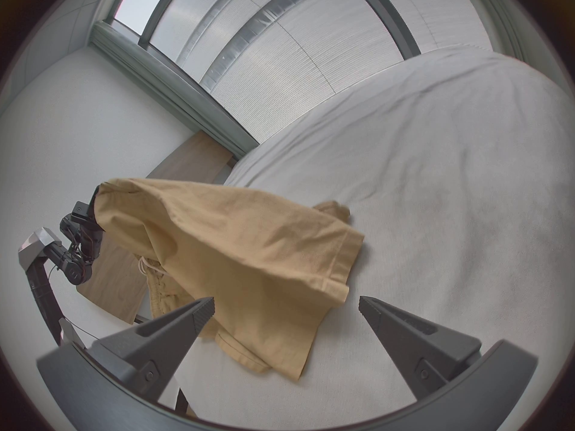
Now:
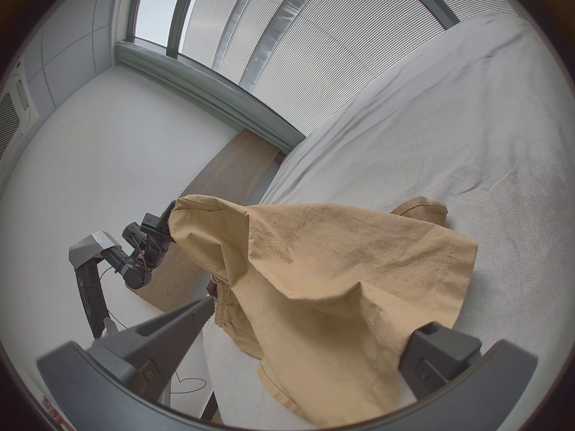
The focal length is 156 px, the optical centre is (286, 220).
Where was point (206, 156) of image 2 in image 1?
[160, 154]
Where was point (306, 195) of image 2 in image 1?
hidden
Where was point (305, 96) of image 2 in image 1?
[263, 106]
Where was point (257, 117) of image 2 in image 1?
[214, 120]
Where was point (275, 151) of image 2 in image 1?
[228, 155]
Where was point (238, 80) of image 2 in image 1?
[200, 78]
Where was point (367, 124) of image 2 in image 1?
[309, 142]
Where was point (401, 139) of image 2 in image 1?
[330, 158]
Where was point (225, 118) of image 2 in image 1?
[183, 117]
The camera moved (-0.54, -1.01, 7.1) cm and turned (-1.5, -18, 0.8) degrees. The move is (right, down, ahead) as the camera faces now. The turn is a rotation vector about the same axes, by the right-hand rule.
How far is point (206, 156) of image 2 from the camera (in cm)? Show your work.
Match in image 1: (160, 154)
Lens distortion: too large to triangulate
Depth ≈ 113.8 cm
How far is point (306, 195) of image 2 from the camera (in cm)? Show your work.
Match in image 1: hidden, so can't triangulate
Depth ≈ 46.5 cm
